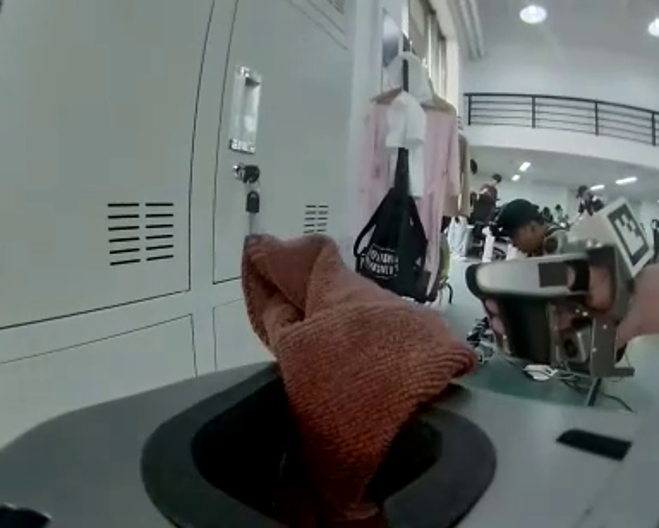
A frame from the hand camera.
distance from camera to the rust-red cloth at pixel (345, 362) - 7.2 centimetres.
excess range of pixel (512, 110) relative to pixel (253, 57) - 420.1 centimetres.
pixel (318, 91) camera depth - 37.3 centimetres.
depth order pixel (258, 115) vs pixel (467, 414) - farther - Pixel (258, 115).
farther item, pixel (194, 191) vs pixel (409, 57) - Pixel (409, 57).
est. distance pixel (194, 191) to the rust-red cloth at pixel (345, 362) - 25.4 centimetres.
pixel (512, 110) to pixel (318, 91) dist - 646.1 centimetres.
